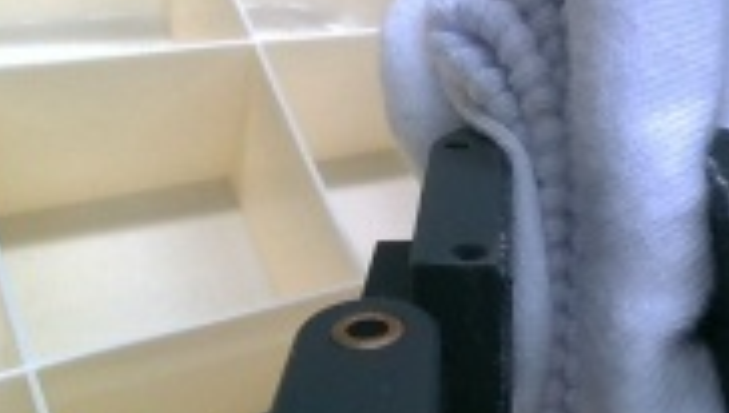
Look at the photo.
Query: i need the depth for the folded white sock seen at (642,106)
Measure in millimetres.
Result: About 88 millimetres.
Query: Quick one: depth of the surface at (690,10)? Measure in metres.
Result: About 0.087 metres.
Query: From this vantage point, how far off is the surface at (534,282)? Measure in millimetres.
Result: 97 millimetres, roughly.
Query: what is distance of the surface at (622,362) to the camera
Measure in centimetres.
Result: Roughly 8.8 centimetres.
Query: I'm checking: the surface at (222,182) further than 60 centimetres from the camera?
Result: nope
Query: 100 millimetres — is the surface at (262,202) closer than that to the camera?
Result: nope
